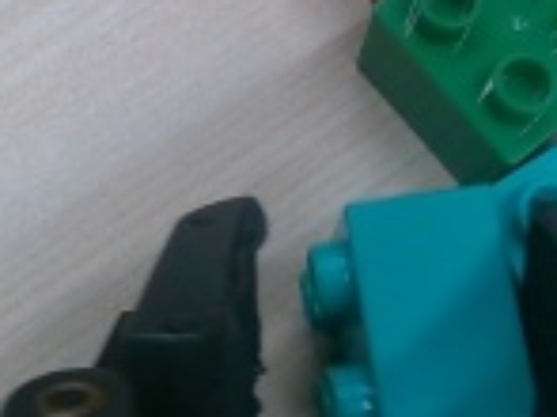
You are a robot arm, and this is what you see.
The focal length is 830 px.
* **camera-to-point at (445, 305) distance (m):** 0.092
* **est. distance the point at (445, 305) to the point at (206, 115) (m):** 0.060
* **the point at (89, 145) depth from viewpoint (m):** 0.135
